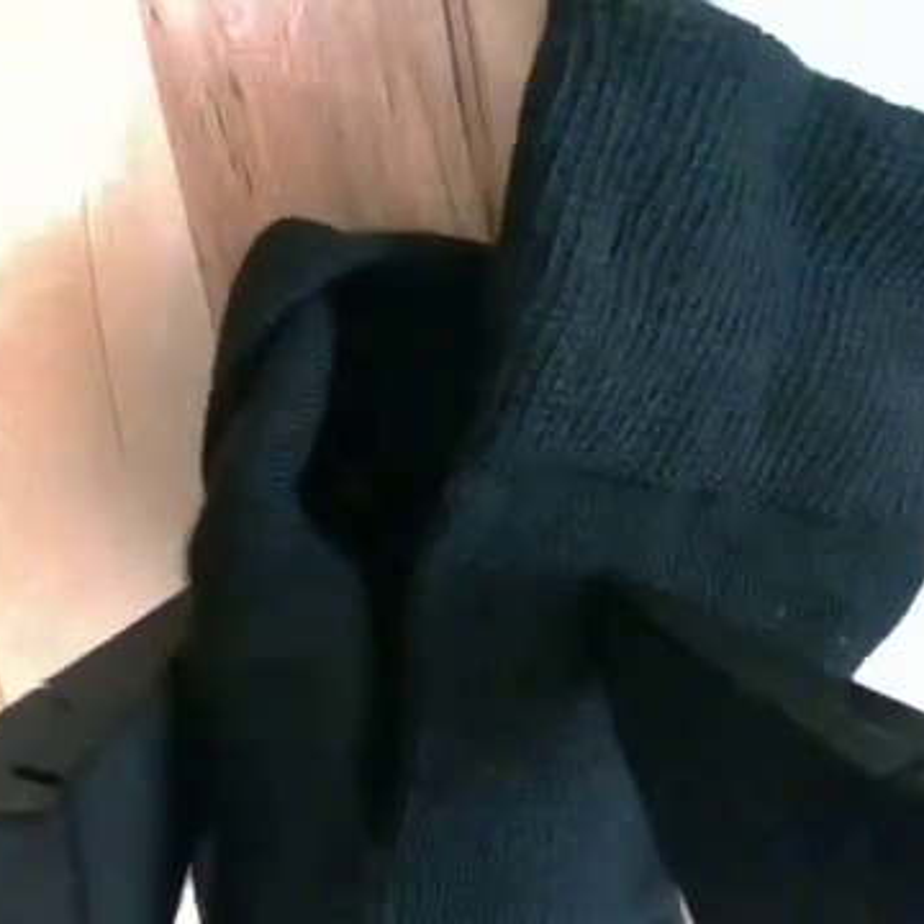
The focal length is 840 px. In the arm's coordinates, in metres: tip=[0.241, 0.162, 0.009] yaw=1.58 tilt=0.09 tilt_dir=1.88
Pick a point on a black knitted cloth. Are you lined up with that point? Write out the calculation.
Black knitted cloth: at (637, 386)
Going straight down, the gripper lands at: (427, 607)
Gap right in the image ~ 0.022 m
Gap up in the image ~ 0.031 m
Image right, in the arm's axes = (cos(yaw), sin(yaw)) = (cos(1.58), sin(1.58)) = (-0.009, 1.000)
Image up, in the arm's axes = (-sin(yaw), cos(yaw)) = (-1.000, -0.009)
Move = gap right * image right + gap up * image up = 0.022 * (-0.009, 1.000) + 0.031 * (-1.000, -0.009) = (-0.031, 0.022) m
Target = tip + move = (0.241, 0.162) + (-0.031, 0.022) = (0.210, 0.184) m
Length of the move = sqrt((-0.031)**2 + 0.022**2) = 0.038 m
Lined up (within 0.02 m)? 0.038 >= 0.02, so no
